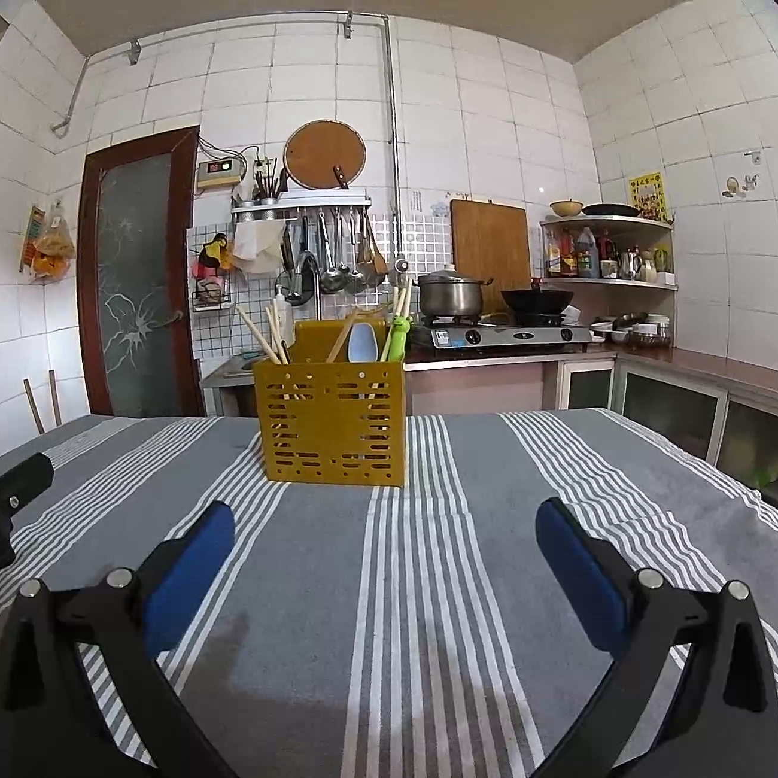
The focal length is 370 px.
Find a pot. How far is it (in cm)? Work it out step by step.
Position in the image: (446, 292)
Opposite edges: (419, 293), (482, 293)
Span in the image = 482 - 419 = 63 px
True span ~ 23.0 cm
Depth = focal length * true span / span in the image = 370 * 23.0 / 63 = 135.1 cm
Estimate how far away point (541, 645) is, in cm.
15.9
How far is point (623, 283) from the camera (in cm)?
143.6
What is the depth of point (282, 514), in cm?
31.6
